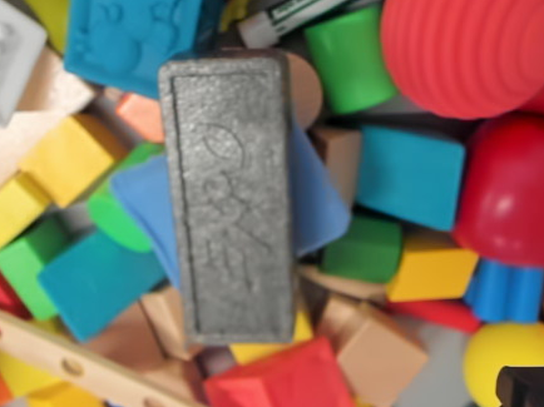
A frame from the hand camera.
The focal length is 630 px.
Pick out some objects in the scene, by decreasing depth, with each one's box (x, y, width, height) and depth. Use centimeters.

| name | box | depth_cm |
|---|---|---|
| yellow wooden block | [229, 302, 84, 62] | 36.2 |
| yellow wooden block | [387, 232, 92, 70] | 34.5 |
| blue textured cube | [39, 230, 125, 112] | 34.4 |
| yellow wooden block | [19, 114, 109, 93] | 33.5 |
| blue textured cube | [356, 126, 109, 104] | 32.6 |
| green cylinder | [306, 5, 91, 109] | 31.3 |
| gray metal block | [159, 50, 137, 294] | 25.5 |

